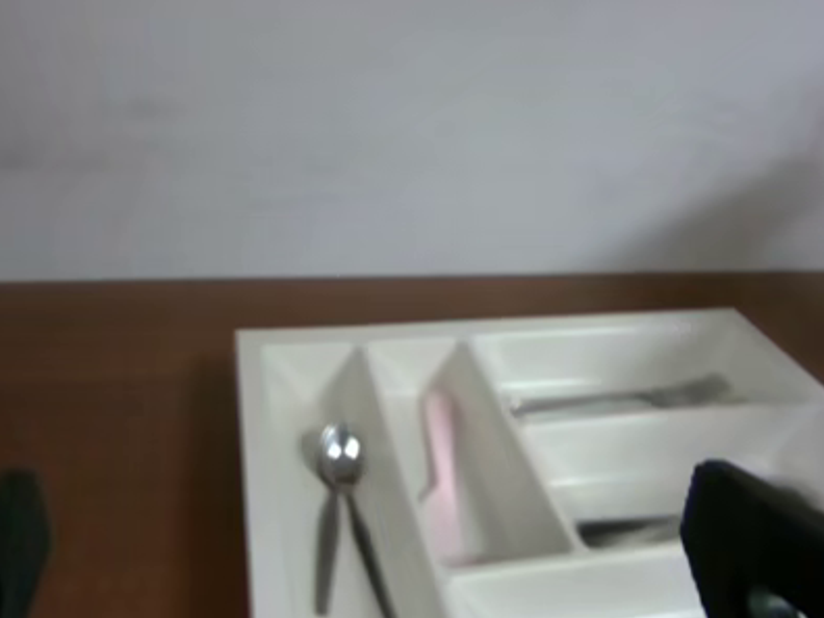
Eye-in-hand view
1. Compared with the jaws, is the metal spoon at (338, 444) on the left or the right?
My answer: left.
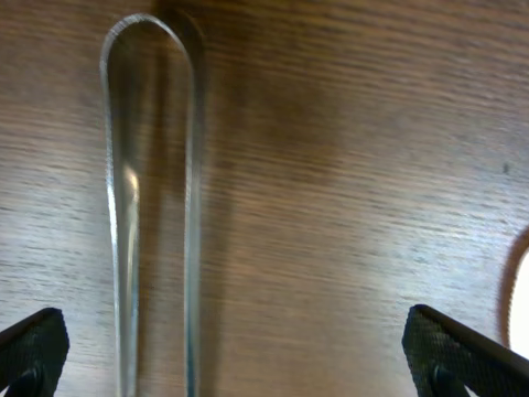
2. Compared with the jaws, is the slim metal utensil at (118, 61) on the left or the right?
My answer: left.
